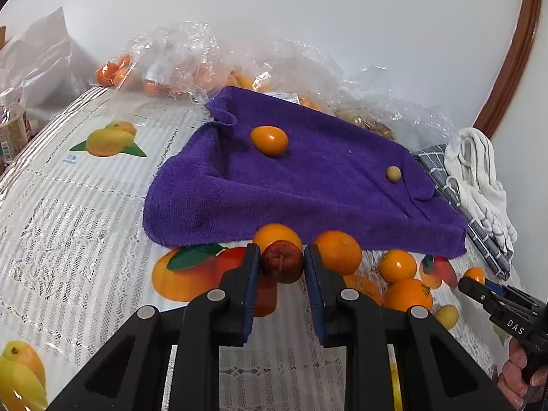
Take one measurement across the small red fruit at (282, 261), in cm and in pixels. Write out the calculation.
Actual span ≈ 2.0 cm
Edges: (272, 278), (294, 244)
Span in the image = √((294 - 272)² + (278 - 244)²) = 40 px
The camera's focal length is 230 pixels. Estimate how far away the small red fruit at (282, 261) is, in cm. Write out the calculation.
Depth = focal length × actual span / span in the image = 230 × 2.0 / 40 = 11.5 cm
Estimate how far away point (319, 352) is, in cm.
12.0
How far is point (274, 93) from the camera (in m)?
0.347
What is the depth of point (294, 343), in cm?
12.1
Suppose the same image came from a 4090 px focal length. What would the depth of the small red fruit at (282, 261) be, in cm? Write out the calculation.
Depth = focal length × actual span / span in the image = 4090 × 2.0 / 40 = 204.5 cm
